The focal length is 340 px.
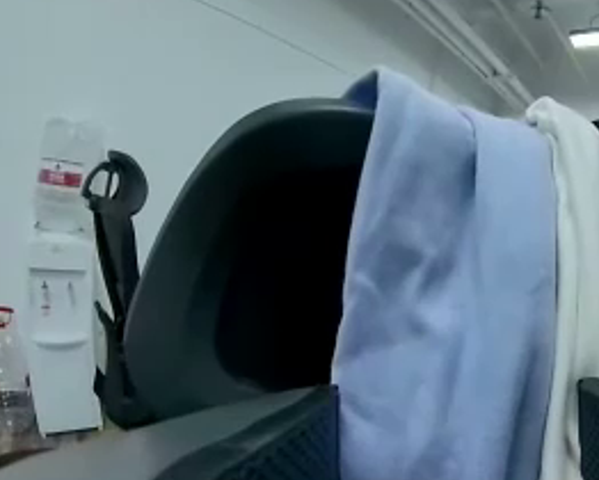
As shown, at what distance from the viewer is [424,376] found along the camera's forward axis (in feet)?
0.32

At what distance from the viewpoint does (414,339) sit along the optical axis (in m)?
0.10

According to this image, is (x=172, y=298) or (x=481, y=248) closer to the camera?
(x=481, y=248)

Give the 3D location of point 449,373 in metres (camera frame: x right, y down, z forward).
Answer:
(0.041, 0.041, 0.093)

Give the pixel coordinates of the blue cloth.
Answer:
[424,414]

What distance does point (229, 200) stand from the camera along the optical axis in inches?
6.07

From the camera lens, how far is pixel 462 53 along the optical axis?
2472mm

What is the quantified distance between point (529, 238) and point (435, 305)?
3.7 cm

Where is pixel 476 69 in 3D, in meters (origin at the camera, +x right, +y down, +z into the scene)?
(1.511, -1.612, 2.669)

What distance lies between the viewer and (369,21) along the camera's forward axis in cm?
238.6

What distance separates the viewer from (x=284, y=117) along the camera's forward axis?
12.1 cm

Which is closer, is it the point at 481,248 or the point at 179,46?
the point at 481,248

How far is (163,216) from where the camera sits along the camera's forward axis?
193.4 centimetres

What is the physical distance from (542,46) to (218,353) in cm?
437.9

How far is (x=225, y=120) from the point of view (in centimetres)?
201.5

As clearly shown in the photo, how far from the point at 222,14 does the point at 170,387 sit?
219.1 cm

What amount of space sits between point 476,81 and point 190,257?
401.9 cm

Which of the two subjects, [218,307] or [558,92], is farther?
[558,92]
